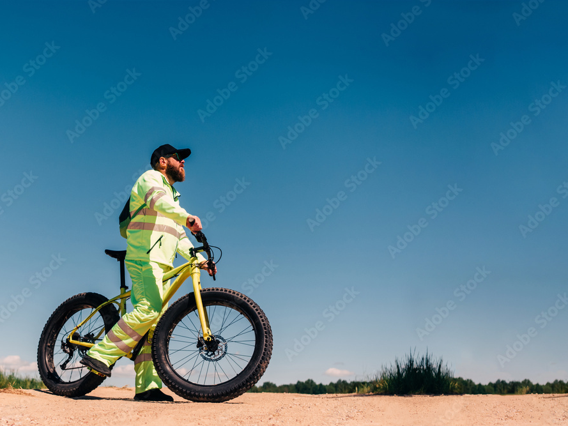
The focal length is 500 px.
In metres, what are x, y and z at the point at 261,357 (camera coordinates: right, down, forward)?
(-0.22, 1.39, 4.80)

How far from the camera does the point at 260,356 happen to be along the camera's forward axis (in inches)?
189

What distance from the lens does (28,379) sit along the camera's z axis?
7.22 m

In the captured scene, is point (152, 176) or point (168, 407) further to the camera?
point (152, 176)

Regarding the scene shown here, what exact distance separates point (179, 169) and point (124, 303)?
5.89ft

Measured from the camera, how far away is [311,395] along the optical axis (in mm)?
8185

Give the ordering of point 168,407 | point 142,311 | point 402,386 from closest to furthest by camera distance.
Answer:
point 168,407 → point 142,311 → point 402,386

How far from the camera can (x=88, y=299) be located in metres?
6.29

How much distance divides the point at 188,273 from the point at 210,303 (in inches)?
18.1

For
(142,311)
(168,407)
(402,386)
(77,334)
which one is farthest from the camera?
(402,386)

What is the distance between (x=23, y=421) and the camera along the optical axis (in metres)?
4.12

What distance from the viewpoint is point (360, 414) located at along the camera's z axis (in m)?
4.66

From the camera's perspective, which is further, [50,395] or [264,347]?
[50,395]

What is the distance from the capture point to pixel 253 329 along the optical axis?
4.96 m

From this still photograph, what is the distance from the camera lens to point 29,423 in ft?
13.3

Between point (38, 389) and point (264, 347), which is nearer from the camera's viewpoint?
point (264, 347)

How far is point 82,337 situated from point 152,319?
1.48 meters

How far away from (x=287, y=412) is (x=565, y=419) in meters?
2.74

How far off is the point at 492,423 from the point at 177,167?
4.16 meters

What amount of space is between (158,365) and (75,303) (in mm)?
2040

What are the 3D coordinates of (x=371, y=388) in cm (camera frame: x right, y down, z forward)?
(140, 281, 803)

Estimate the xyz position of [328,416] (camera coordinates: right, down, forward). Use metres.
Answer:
(0.39, 1.78, 4.39)

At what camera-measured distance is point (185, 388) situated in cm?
487
